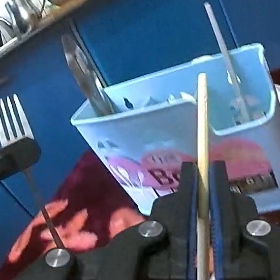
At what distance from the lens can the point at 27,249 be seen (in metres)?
0.394

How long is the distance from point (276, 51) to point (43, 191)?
999mm

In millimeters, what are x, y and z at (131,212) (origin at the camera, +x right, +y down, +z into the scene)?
(-12, 91, 372)

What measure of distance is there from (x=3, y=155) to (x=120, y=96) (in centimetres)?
17.5

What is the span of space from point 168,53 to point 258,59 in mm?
660

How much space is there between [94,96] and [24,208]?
577 mm

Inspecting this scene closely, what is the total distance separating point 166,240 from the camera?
8.1 centimetres

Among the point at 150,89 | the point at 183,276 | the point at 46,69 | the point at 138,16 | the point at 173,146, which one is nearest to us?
the point at 183,276

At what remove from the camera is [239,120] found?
0.279 meters

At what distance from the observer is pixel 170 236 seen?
0.274ft

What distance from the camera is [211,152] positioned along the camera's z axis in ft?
0.799

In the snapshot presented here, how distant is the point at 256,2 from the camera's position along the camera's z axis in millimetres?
978

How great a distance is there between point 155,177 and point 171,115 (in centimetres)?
8.2

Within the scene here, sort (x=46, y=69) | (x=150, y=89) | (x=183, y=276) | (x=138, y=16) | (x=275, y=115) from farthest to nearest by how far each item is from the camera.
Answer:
(x=138, y=16), (x=46, y=69), (x=150, y=89), (x=275, y=115), (x=183, y=276)

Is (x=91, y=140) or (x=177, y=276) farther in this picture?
(x=91, y=140)

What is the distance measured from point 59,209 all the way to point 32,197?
0.378 m

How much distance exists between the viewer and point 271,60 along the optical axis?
3.570 ft

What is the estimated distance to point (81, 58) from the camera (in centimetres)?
32.5

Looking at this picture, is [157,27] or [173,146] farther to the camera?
[157,27]

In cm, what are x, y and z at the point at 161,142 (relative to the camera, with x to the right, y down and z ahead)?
(1.8, 0.3, 25.5)

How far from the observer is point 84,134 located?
30.6 centimetres

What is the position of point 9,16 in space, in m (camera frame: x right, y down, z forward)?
(-0.517, -0.440, 1.008)

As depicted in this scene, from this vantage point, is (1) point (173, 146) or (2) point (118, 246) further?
(1) point (173, 146)
